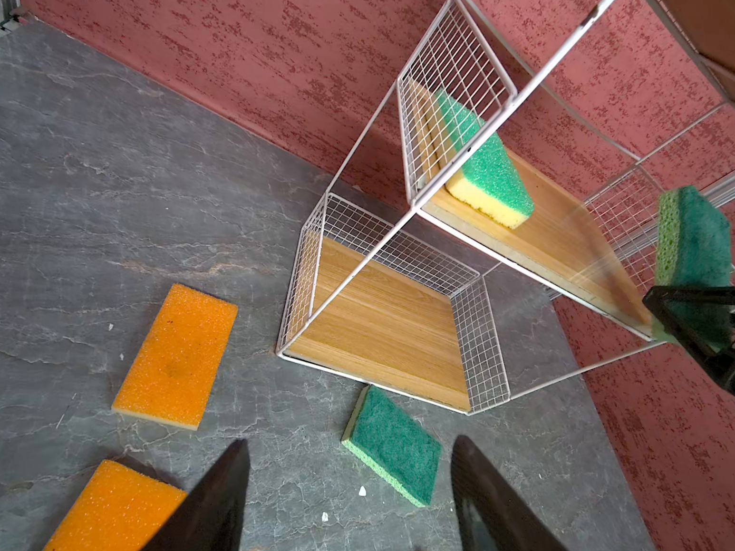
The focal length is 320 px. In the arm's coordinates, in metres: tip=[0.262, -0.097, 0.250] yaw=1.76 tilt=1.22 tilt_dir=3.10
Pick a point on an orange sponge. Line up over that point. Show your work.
Orange sponge: at (165, 391)
Spot straight below the gripper: (185, 520)
Error right in the image ~ -0.044 m
Error up in the image ~ 0.081 m
Image right, in the arm's axes = (cos(yaw), sin(yaw)) = (cos(1.76), sin(1.76)) = (-0.188, 0.982)
Image up, in the arm's axes = (-sin(yaw), cos(yaw)) = (-0.982, -0.188)
Move = error right * image right + error up * image up = -0.044 * (-0.188, 0.982) + 0.081 * (-0.982, -0.188) = (-0.071, -0.058) m
Target = tip + move = (0.262, -0.097) + (-0.071, -0.058) = (0.191, -0.155) m
Distance to move = sqrt((-0.071)**2 + (-0.058)**2) = 0.092 m
Already lined up (within 0.02 m)? 0.092 >= 0.02, so no
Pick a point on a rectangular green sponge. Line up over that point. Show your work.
Rectangular green sponge: at (387, 439)
Spot straight below the gripper: (185, 520)
Error right in the image ~ 0.189 m
Error up in the image ~ 0.073 m
Image right, in the arm's axes = (cos(yaw), sin(yaw)) = (cos(1.76), sin(1.76)) = (-0.188, 0.982)
Image up, in the arm's axes = (-sin(yaw), cos(yaw)) = (-0.982, -0.188)
Move = error right * image right + error up * image up = 0.189 * (-0.188, 0.982) + 0.073 * (-0.982, -0.188) = (-0.107, 0.172) m
Target = tip + move = (0.262, -0.097) + (-0.107, 0.172) = (0.155, 0.075) m
Distance to move = sqrt((-0.107)**2 + 0.172**2) = 0.203 m
Already lined up (within 0.02 m)? 0.203 >= 0.02, so no
